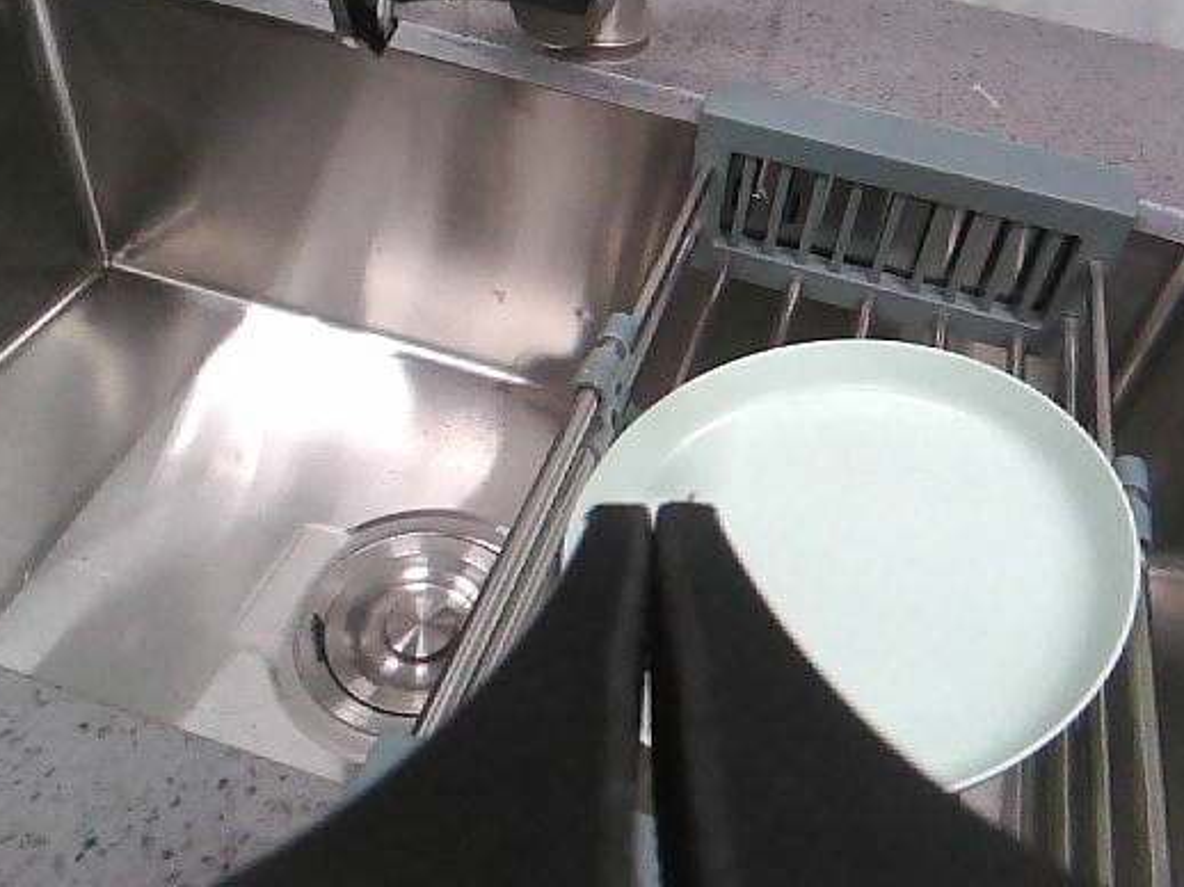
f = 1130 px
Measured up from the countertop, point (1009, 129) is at 0 mm.
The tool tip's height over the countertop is 152 mm.
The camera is 251 mm above the countertop.
